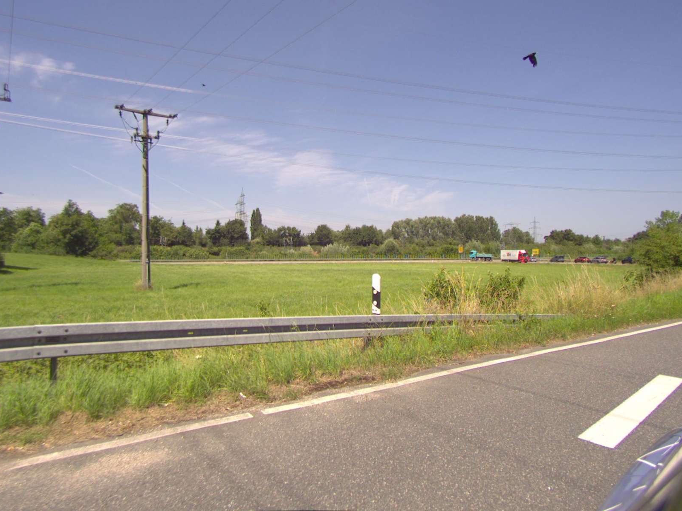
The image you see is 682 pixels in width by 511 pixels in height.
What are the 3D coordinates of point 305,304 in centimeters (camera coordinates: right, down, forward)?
(-192, 248, 2236)

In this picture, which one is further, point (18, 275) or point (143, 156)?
point (18, 275)

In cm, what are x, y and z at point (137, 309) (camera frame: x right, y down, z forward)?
(-967, 248, 1945)

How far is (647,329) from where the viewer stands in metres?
8.98

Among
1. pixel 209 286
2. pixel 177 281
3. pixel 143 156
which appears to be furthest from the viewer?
pixel 177 281

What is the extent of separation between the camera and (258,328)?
54.4 feet

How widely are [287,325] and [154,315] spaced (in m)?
6.23

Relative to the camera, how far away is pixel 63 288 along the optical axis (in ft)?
111

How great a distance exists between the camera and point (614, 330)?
876cm

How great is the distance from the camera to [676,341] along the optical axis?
7589 mm

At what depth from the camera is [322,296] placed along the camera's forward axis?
1072 inches

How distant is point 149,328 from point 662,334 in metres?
15.3

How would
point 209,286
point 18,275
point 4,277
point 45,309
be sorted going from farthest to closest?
point 18,275 > point 4,277 > point 209,286 > point 45,309

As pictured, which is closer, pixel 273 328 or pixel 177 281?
pixel 273 328

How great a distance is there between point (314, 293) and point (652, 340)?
71.0 feet

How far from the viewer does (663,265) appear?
26.9 metres

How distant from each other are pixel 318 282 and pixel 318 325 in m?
21.9

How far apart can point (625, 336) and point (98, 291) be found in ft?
113

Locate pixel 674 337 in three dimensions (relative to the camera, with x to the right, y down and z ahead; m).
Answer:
(6.01, 1.43, 8.14)

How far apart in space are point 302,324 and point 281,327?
1.10m

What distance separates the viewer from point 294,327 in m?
16.4

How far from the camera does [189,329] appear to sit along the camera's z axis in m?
15.9

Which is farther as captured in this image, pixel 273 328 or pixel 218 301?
pixel 218 301
